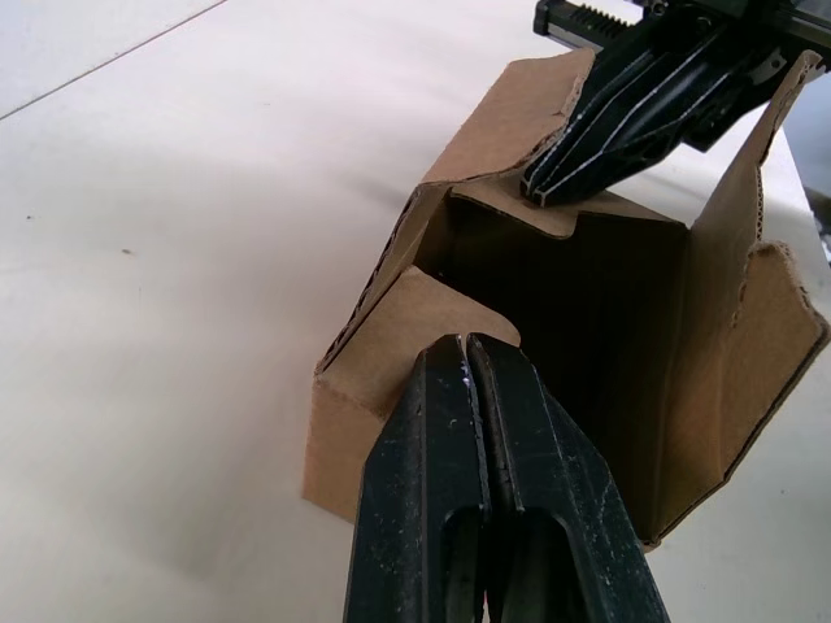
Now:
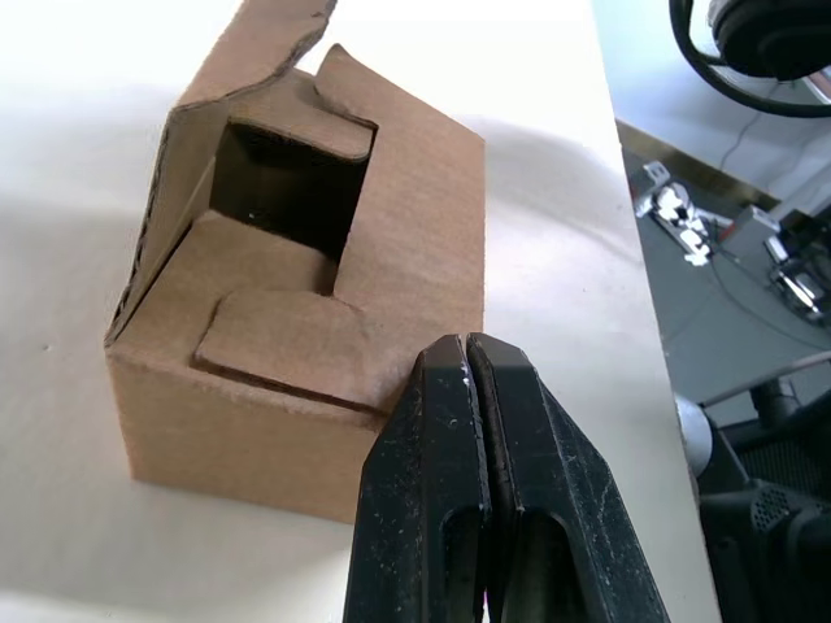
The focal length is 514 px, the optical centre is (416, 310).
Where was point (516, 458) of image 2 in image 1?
on the gripper
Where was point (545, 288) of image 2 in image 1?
hidden
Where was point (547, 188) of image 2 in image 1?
hidden
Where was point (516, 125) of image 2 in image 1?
[710, 187]
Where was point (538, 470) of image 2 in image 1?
on the gripper
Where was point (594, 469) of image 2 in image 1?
on the gripper
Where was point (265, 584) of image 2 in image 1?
out of view
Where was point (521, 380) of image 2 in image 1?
on the gripper
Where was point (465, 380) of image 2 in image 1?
on the gripper
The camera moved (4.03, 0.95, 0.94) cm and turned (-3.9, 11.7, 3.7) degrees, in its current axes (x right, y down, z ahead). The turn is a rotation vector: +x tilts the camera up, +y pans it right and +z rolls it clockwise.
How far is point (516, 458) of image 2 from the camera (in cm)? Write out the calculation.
In image 1: it moves with the camera, so can't triangulate
Depth by eye ≈ 6.1 cm
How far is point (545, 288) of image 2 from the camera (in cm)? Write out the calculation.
In image 1: hidden, so can't triangulate
Depth by eye ≈ 20.7 cm
